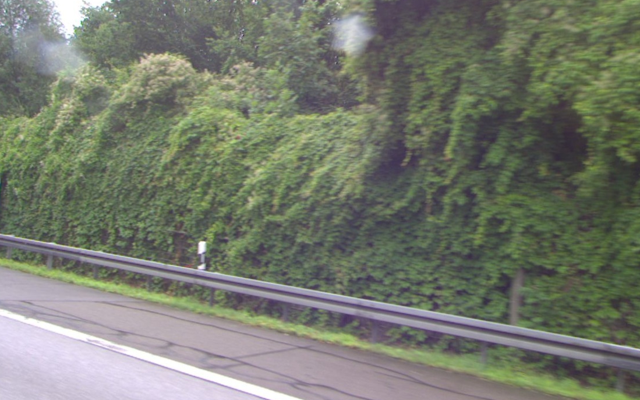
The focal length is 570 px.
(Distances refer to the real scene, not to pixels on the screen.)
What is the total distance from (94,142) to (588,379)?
14584 mm

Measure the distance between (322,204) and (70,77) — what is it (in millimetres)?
11163

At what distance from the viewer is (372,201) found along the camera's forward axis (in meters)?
11.8

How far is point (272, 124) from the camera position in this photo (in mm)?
14278

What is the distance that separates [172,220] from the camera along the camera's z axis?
15606 millimetres

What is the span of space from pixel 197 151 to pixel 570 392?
1063 centimetres

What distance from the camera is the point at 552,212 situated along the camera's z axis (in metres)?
9.80

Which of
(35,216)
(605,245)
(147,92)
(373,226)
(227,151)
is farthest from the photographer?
(35,216)

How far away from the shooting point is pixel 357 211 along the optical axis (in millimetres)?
11988

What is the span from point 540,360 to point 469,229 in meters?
2.69

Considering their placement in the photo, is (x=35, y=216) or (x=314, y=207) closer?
(x=314, y=207)

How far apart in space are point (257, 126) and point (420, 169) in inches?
195

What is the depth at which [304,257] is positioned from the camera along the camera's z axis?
507 inches

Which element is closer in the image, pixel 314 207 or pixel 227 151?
pixel 314 207

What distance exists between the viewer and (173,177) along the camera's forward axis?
15.3m

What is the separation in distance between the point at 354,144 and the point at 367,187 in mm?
1088

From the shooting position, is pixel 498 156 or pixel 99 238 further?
pixel 99 238

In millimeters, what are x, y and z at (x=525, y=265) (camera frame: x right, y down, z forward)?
(3644, 1120, 10014)

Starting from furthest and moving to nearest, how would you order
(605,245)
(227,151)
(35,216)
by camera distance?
(35,216), (227,151), (605,245)

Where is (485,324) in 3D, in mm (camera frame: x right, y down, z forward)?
(2590, 1866, 8729)

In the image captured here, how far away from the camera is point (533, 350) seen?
8.36m

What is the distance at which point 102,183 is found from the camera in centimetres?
1720

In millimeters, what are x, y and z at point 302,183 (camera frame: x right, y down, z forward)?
(-371, -345, 12896)
